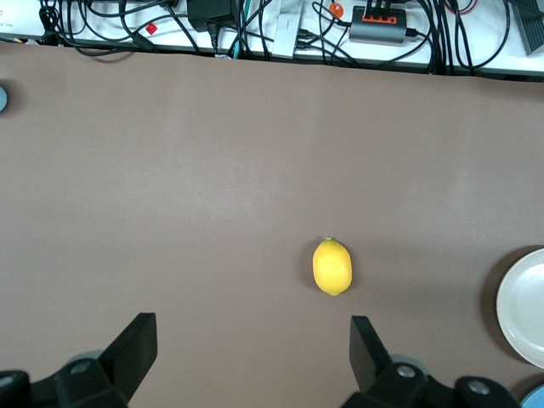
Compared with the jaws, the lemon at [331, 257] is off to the right.
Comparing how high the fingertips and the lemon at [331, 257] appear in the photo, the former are lower.
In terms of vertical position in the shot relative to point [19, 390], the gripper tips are further up.
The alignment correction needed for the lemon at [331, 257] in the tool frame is 10 centimeters to the right and 5 centimeters down.
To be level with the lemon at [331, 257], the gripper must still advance 35 centimeters.
